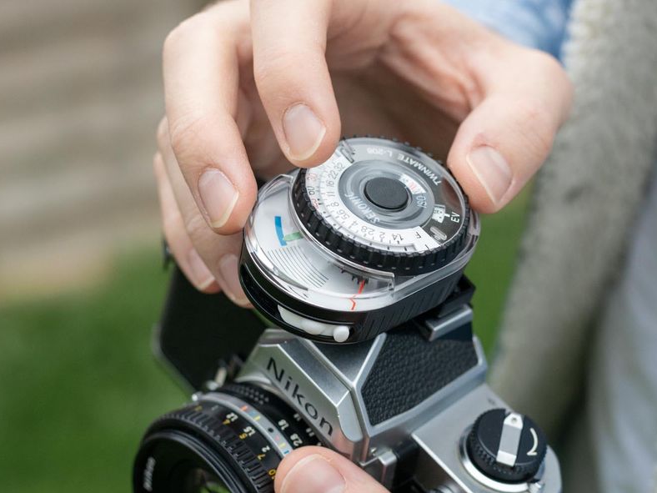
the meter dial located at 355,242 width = 0.04 m
